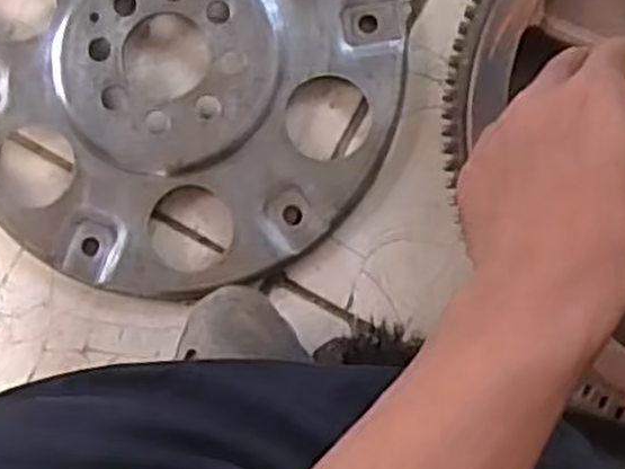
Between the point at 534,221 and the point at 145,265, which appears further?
the point at 145,265

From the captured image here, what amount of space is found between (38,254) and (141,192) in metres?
0.07

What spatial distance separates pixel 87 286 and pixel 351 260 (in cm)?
15.2

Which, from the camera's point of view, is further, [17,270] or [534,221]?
[17,270]

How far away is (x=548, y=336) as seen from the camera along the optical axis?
0.29 m

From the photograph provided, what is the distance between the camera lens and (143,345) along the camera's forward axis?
1.644 ft

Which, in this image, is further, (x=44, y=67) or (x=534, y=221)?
(x=44, y=67)

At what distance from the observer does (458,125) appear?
0.45 metres

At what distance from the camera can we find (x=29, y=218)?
0.50m

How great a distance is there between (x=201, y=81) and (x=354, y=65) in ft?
0.28

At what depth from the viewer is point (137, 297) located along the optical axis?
0.50 meters

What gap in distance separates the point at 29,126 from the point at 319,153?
0.17 m

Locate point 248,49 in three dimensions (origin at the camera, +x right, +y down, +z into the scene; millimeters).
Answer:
(-36, -104, 483)

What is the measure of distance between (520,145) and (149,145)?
22.6 centimetres

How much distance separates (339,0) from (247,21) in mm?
53

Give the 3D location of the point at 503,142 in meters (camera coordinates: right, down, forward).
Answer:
(0.078, -0.038, 0.353)

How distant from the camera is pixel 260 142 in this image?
1.582 ft

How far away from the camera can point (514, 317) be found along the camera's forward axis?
299 mm

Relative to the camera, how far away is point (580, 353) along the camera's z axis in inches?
11.70

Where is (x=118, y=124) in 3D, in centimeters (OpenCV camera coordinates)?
(-10.9, -6.2, 48.7)

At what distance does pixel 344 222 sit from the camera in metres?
0.49
